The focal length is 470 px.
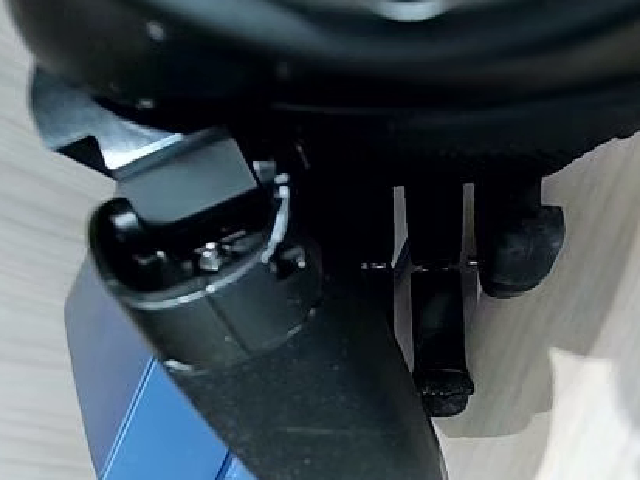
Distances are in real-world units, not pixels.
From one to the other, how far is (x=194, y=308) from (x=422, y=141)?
3.6 cm

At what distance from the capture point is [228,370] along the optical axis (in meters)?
0.065

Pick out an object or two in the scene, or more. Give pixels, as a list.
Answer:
- blue folder [140,411]

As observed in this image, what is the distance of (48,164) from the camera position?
0.367 meters

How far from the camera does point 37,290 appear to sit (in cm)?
37.8

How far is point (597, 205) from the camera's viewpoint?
0.131m

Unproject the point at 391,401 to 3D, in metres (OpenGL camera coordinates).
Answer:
(0.012, -0.027, -0.075)

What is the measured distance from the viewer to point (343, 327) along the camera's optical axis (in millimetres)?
67

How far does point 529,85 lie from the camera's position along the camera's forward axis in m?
0.052

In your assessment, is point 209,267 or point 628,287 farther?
point 628,287

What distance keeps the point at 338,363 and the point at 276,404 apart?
11 mm

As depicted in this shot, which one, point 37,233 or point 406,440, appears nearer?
point 406,440

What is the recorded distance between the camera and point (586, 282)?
12.6 centimetres

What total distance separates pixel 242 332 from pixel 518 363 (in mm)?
105

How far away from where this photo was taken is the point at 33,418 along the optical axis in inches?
15.39

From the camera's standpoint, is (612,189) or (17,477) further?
(17,477)

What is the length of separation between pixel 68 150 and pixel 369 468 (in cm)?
6.5

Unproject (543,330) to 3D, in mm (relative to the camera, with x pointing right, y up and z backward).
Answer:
(68, -27, -132)
